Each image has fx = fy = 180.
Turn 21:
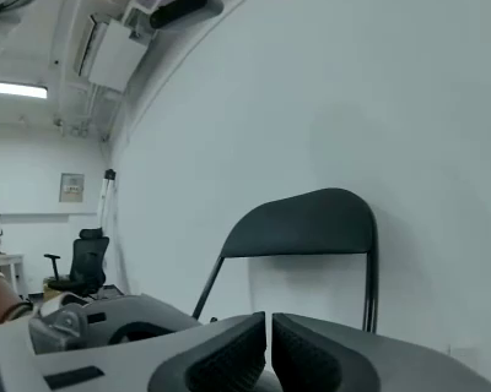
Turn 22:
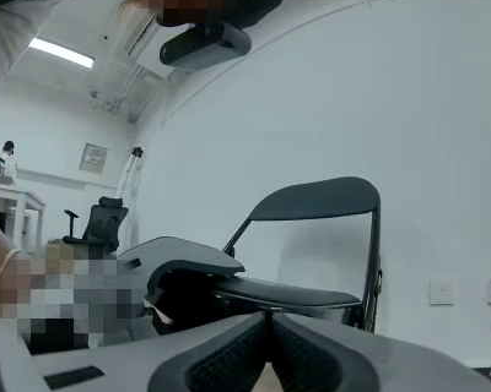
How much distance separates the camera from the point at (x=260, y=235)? approx. 98.0 centimetres
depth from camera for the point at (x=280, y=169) approx. 100.2 centimetres
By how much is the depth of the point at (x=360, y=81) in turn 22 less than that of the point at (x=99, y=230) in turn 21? 141.9 centimetres
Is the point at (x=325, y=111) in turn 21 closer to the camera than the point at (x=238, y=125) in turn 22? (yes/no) yes
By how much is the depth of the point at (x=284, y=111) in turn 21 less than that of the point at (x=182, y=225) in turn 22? 95.3 centimetres
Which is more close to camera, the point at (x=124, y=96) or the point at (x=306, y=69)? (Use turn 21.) the point at (x=306, y=69)
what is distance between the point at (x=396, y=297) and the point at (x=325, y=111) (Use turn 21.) approx. 57.8 centimetres
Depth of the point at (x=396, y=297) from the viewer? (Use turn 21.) approx. 33.9 centimetres
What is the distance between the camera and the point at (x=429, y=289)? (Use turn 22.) approx. 41.7 centimetres
